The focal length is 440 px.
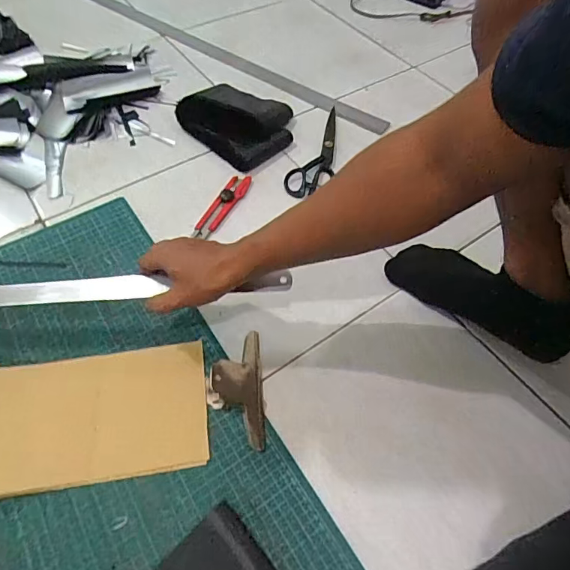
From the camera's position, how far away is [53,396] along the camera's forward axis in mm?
489

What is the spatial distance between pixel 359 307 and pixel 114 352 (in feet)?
1.06

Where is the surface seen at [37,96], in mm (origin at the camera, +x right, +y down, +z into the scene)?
(-463, -354, 806)

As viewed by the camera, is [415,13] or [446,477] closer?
[446,477]

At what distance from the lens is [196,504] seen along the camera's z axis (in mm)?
465

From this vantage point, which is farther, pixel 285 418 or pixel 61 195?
pixel 61 195

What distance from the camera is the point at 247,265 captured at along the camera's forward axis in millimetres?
450

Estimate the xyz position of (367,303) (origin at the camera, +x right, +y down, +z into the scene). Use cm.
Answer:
(11.4, 2.4, 60.4)

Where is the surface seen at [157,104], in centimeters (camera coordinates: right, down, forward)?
(-24.3, -34.7, 82.5)

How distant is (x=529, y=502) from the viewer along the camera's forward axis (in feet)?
1.52

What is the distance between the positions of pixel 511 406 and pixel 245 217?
1.433 ft

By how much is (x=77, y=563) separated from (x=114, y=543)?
0.04m

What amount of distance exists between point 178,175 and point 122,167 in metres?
0.10

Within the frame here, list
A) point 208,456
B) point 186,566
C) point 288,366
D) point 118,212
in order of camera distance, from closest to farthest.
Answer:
point 186,566 → point 208,456 → point 288,366 → point 118,212

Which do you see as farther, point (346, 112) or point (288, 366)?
point (346, 112)

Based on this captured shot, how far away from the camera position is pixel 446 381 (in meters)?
0.55

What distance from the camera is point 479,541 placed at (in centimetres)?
45.2

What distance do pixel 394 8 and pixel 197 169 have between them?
736 mm

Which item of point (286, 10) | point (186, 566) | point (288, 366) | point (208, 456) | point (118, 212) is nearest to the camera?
point (186, 566)

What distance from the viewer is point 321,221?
415mm

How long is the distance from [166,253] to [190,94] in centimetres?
41.4

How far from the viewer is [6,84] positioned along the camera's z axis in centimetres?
80.3

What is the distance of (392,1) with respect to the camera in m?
1.08
